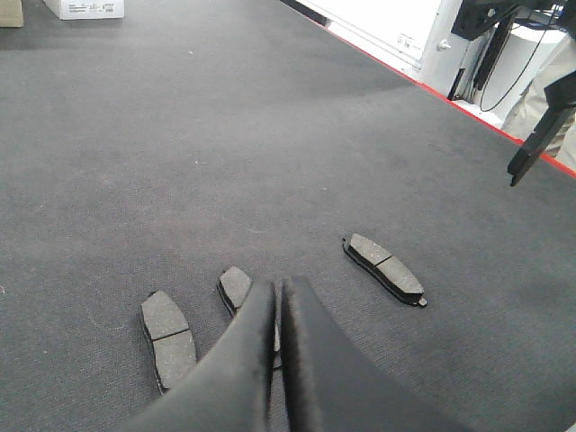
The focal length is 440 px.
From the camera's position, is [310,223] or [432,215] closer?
[310,223]

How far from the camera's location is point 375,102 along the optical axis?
0.898 metres

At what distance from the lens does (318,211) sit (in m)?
0.572

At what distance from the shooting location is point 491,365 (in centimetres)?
42.8

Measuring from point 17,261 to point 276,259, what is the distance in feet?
0.835

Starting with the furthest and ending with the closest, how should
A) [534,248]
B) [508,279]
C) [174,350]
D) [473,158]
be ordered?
[473,158], [534,248], [508,279], [174,350]

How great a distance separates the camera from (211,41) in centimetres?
101.2

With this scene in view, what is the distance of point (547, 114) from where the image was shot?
0.389 meters

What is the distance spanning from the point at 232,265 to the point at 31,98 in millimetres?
442

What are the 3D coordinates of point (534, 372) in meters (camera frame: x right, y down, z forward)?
(0.247, 0.169, 0.431)

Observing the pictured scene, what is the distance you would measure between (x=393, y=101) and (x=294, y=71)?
219 mm

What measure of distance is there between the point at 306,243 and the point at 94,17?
2.594ft

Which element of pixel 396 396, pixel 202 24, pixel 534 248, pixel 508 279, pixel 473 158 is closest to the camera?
pixel 396 396

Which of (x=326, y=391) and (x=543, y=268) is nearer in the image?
(x=326, y=391)

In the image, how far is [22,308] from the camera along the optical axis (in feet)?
1.277

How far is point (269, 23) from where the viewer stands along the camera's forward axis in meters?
1.204

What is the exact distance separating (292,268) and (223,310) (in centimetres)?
9.5

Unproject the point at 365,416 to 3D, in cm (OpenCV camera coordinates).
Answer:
(1.2, 3.1, 6.3)

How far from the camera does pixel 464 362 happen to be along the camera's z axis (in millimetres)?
427

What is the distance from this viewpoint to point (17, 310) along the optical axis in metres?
0.388

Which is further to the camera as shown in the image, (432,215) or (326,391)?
(432,215)

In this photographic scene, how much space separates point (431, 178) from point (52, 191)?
0.525m

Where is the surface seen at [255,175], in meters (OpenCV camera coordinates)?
(-0.031, -0.028, 0.611)
